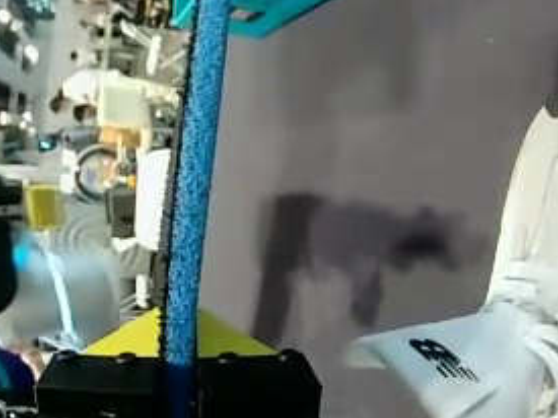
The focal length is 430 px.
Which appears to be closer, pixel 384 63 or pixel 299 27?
pixel 384 63

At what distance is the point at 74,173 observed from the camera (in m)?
2.956

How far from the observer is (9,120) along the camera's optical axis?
21.368 ft

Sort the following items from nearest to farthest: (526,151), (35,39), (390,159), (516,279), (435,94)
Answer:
(516,279)
(526,151)
(435,94)
(390,159)
(35,39)

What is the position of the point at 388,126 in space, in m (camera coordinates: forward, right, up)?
(0.385, 0.104, 0.073)

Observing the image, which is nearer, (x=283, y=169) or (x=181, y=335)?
(x=181, y=335)

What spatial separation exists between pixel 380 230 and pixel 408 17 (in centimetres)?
19.4

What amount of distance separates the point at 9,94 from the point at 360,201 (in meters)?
8.132

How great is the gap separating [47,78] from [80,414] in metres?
8.079

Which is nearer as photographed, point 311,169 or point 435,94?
point 435,94

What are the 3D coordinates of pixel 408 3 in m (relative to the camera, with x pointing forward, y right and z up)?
(0.343, 0.126, 0.177)

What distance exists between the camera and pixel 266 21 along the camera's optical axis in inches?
21.94

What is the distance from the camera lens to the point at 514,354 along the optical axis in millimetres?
129

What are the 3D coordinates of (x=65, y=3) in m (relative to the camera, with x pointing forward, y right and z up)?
(5.809, -3.421, 3.402)

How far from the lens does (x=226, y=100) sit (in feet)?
2.615

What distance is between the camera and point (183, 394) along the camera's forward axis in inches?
3.36

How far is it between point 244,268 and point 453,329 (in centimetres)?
57.6

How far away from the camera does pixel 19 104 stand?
259.42 inches

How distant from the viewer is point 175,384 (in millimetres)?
85

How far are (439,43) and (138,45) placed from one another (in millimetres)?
4772

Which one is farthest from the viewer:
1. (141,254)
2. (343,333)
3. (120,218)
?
(141,254)

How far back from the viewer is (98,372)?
79mm

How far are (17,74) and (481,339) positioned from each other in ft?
27.669
